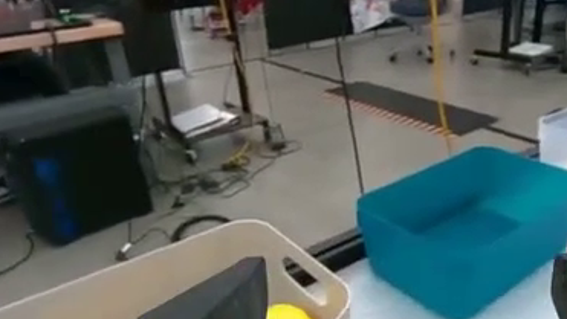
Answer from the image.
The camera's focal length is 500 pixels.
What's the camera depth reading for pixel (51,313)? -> 1.1 ft
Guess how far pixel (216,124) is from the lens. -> 10.4 ft
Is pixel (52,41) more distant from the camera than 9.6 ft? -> Nope
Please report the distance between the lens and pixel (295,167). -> 9.1 ft
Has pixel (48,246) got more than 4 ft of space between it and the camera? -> Yep
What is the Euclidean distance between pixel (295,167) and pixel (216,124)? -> 2.1 ft
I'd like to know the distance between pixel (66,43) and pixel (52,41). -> 0.5 ft
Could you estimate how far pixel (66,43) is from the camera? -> 8.0 ft
